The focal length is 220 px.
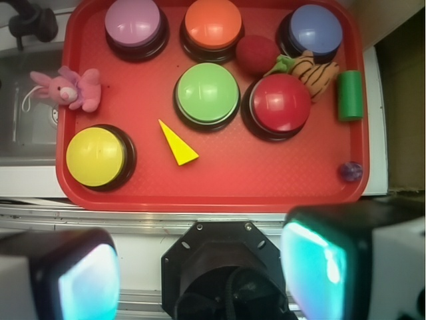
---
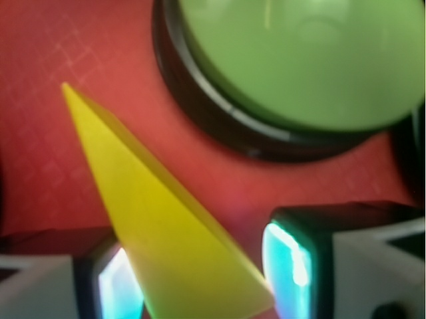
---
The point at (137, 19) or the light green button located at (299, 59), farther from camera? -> point at (137, 19)
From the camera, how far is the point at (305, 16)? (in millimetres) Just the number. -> 45
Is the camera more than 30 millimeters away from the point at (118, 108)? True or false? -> True.
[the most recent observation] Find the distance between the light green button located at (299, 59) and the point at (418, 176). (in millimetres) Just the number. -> 67
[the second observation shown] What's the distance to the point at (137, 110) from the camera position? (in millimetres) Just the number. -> 75
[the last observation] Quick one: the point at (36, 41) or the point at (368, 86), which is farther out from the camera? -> point at (36, 41)
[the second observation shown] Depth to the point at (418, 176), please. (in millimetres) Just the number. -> 70
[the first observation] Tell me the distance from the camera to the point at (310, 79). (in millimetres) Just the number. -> 260
